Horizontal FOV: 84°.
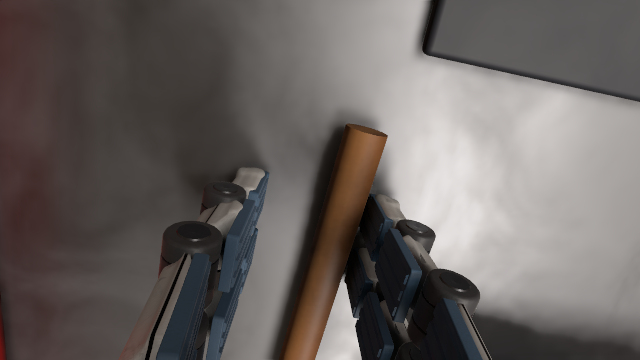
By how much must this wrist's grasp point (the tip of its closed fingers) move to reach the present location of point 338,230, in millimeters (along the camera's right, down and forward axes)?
(12, -8, 1)

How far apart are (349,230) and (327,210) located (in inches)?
0.49

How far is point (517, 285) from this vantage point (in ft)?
0.592

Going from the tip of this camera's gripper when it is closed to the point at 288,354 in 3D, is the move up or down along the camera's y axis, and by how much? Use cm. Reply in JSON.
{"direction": "down", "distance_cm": 5.5}

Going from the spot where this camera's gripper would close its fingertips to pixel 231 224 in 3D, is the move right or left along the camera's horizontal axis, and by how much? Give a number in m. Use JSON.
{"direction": "left", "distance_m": 0.023}

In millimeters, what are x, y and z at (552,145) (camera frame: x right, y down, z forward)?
(103, -15, 157)

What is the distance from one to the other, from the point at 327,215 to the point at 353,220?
11 millimetres

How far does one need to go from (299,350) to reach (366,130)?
0.107 m

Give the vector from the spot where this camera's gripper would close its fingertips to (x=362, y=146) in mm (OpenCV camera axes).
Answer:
(21, -42, -10)

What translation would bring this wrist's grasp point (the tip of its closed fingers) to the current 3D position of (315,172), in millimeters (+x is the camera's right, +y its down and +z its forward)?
(2, -33, 11)

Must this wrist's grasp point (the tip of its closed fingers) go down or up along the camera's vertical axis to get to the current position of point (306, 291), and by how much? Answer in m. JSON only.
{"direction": "down", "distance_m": 0.021}

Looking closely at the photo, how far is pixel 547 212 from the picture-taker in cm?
16.8

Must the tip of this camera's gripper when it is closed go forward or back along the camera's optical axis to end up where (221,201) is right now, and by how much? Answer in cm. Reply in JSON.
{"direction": "back", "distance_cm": 2.8}

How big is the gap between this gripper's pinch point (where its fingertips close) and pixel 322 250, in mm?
8

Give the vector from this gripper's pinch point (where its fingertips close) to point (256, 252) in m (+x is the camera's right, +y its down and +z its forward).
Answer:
(-0.026, 0.005, 0.023)

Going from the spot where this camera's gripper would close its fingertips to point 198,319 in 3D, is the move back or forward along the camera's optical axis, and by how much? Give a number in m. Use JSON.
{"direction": "back", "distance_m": 0.069}

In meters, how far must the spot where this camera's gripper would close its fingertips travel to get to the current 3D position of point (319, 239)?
0.008

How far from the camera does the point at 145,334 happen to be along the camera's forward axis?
64mm

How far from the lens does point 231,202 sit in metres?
0.118

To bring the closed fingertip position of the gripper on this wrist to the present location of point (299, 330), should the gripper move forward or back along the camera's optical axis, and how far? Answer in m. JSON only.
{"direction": "forward", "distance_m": 0.019}
